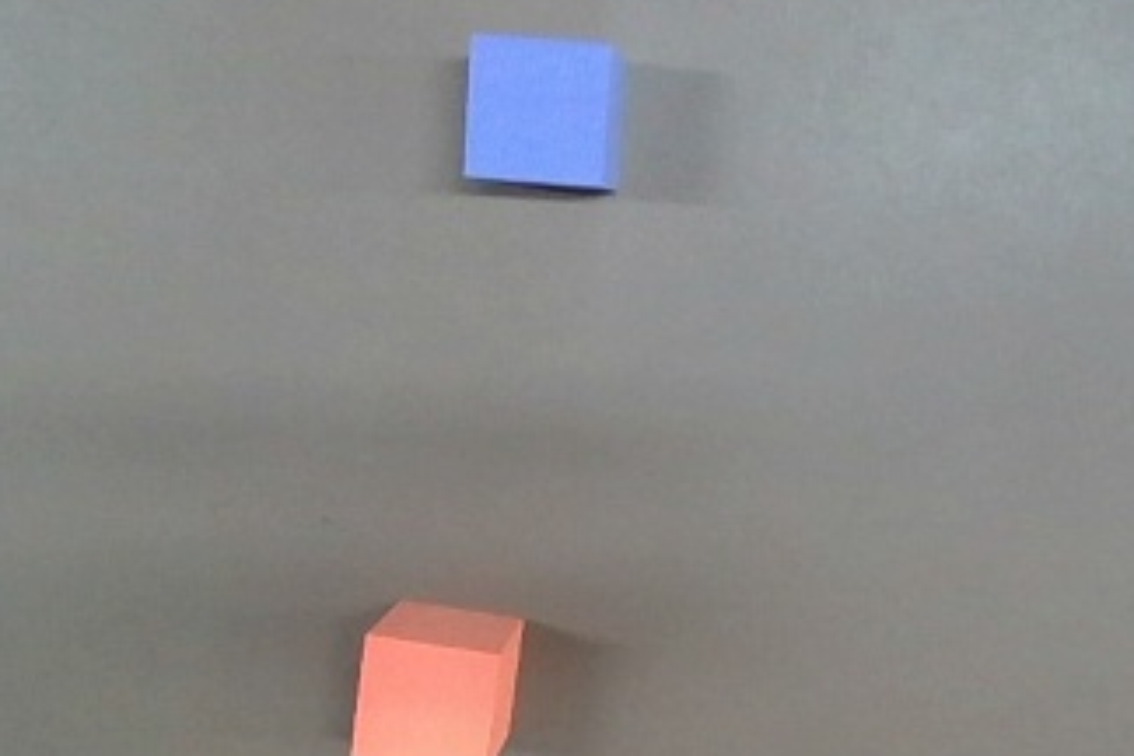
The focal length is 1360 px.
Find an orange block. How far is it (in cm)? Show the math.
Pixel: (432, 712)
Edge pixels: (362, 677), (511, 702)
Apparent size = √((511 - 362)² + (702 - 677)²) = 151 px
Actual size ≈ 6.7 cm
Depth = focal length · actual size / apparent size = 1360 · 6.7 / 151 = 60.3 cm
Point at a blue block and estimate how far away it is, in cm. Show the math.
Pixel: (544, 96)
Edge pixels: (467, 108), (621, 117)
Apparent size = √((621 - 467)² + (117 - 108)²) = 154 px
Actual size ≈ 6.5 cm
Depth = focal length · actual size / apparent size = 1360 · 6.5 / 154 = 57.4 cm
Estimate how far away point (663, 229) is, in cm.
63.6
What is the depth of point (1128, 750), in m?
0.66
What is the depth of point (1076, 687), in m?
0.66
